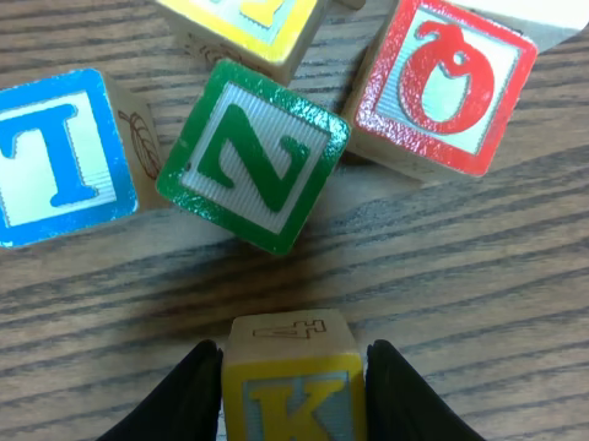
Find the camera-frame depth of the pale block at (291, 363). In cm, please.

8.1

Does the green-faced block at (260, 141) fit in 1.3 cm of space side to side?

No.

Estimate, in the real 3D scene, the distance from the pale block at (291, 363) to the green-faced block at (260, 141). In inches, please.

1.8

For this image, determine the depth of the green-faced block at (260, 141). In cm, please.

7.8

